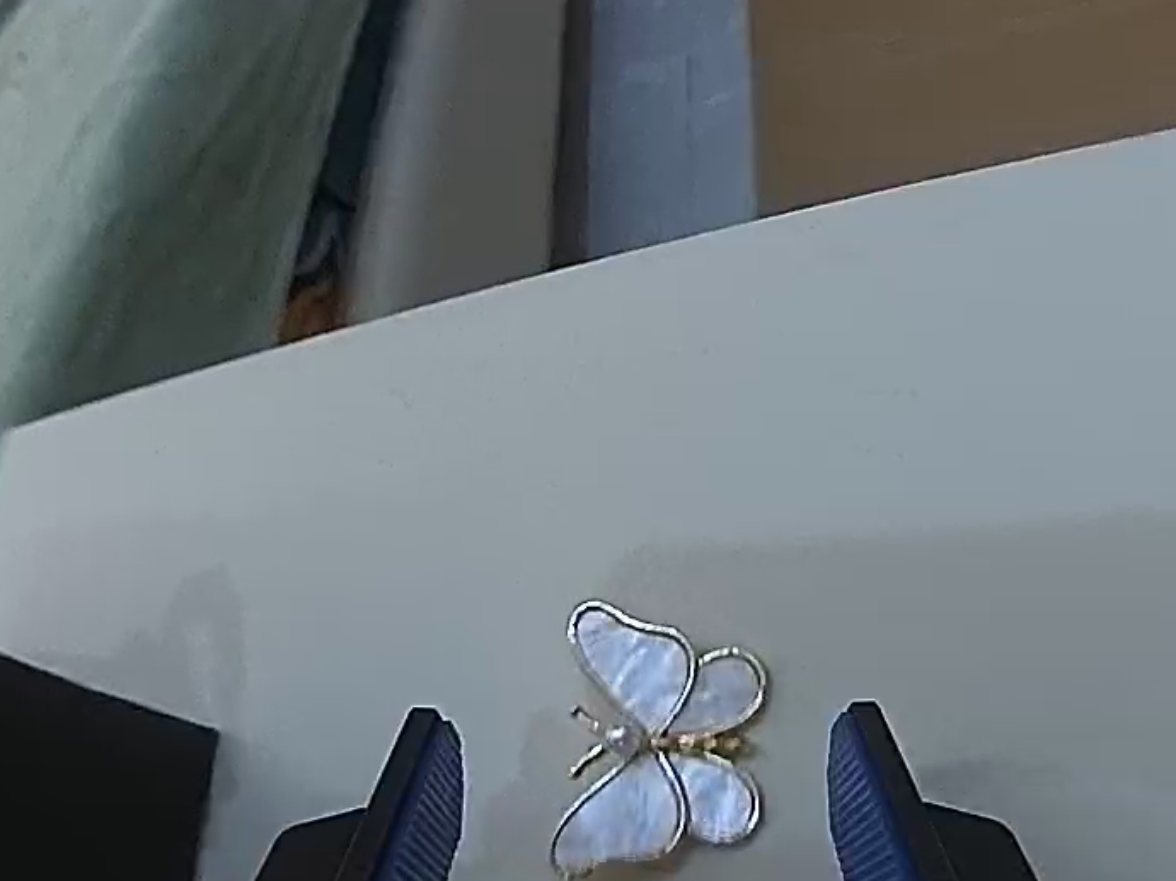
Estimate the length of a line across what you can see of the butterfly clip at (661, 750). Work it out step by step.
Real size ~ 3.5 cm
Edges: (653, 861), (671, 630)
Apparent size = sqrt((671 - 653)**2 + (861 - 630)**2) = 232 px
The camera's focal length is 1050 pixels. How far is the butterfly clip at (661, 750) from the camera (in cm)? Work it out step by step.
Depth = focal length * real size / apparent size = 1050 * 3.5 / 232 = 15.8 cm
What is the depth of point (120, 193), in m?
0.356
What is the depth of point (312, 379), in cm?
22.2
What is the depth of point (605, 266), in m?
0.198
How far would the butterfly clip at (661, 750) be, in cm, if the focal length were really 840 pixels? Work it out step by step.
Depth = focal length * real size / apparent size = 840 * 3.5 / 232 = 12.7 cm
